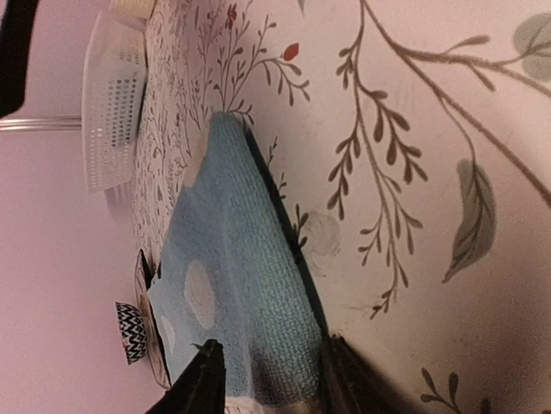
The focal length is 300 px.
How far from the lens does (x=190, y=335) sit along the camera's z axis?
0.633 ft

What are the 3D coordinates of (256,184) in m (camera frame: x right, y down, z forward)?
(-0.007, -0.009, 0.113)

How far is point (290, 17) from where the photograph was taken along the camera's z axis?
0.343 feet

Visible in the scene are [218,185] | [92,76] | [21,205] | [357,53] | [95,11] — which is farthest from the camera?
[21,205]

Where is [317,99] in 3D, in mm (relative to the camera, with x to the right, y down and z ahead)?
(14, -37, 96)

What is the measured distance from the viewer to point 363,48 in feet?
0.25

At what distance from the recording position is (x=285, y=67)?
110 mm

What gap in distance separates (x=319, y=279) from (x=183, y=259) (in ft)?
0.35

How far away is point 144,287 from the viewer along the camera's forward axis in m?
0.47

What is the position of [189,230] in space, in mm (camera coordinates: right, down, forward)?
(-49, 14, 162)

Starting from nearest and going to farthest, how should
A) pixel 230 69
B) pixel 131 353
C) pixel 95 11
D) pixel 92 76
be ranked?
1. pixel 230 69
2. pixel 92 76
3. pixel 131 353
4. pixel 95 11

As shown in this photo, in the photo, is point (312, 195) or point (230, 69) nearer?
point (312, 195)

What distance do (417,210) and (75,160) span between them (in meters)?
0.82

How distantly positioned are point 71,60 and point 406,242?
81.3 cm

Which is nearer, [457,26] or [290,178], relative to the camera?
[457,26]

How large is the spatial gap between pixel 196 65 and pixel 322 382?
0.22 metres

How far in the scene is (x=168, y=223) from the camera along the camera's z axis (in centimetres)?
30.0

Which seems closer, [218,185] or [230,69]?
[218,185]

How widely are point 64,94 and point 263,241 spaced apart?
833 mm

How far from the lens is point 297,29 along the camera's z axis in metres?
0.10

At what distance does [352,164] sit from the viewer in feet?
0.28

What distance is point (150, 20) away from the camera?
462mm

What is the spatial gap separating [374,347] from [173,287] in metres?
0.16
